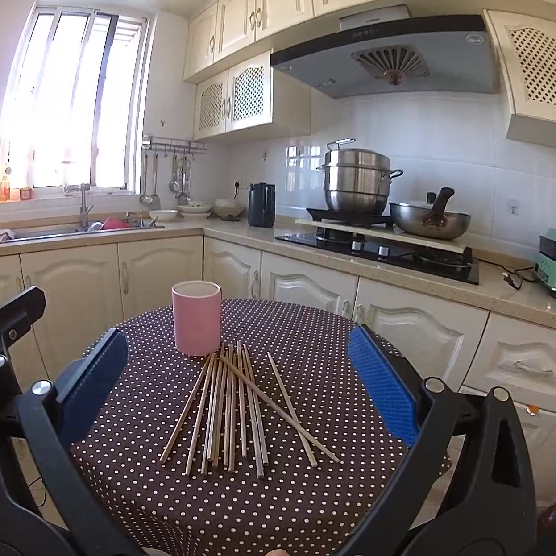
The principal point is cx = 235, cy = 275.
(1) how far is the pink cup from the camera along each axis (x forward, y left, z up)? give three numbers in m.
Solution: (0.414, 0.064, -0.073)
